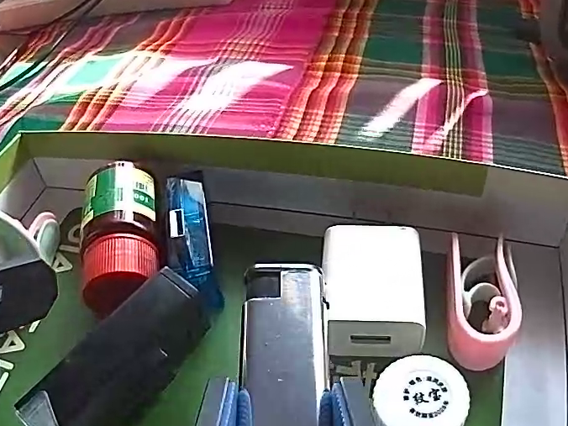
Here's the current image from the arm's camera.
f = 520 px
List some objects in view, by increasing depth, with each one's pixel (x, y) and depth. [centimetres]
- white charger: [373, 282]; 15.4 cm
- pink plastic clip: [488, 280]; 16.2 cm
- brown bottle: [121, 245]; 16.5 cm

